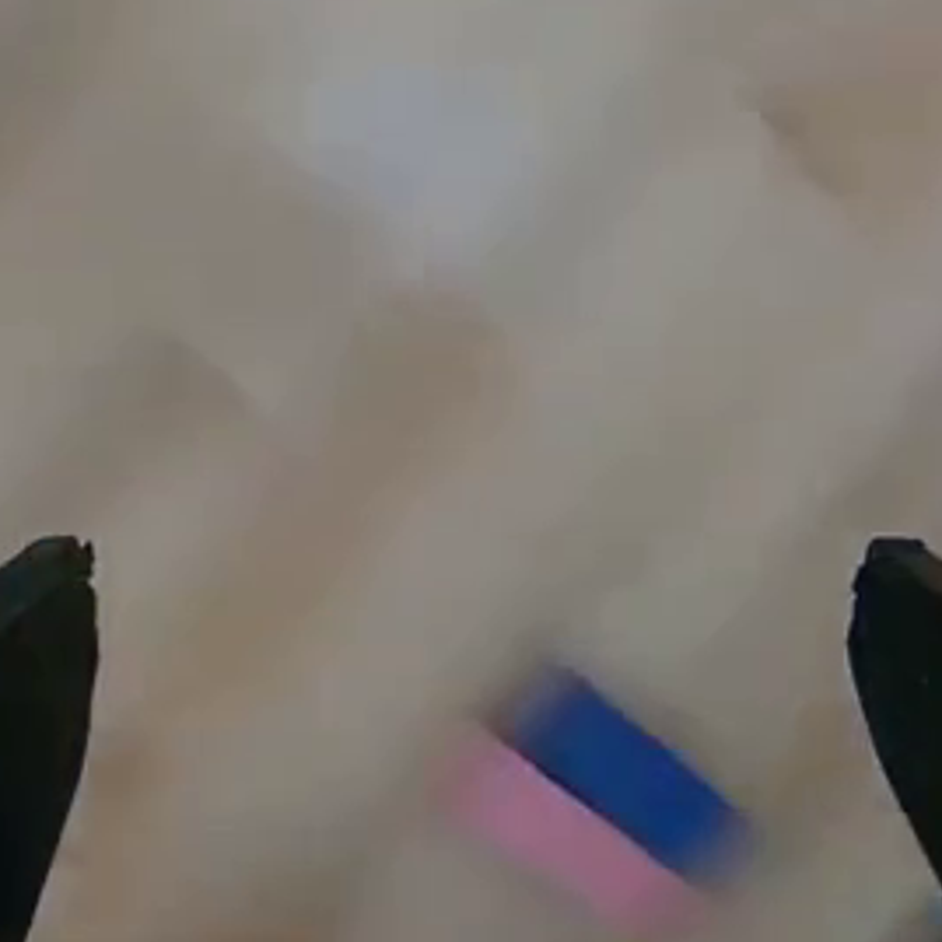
Query: distance the blue block at <572, 733> and the pink block at <520, 810>
I need it in millimetres. No need to be exact. Say it as you would aloud.
Result: twenty-six millimetres
Query: How wide is the blue block at <572, 733>, for grasping purposes in millimetres? No need to be exact. Say it as you would aloud.
Result: twenty-six millimetres
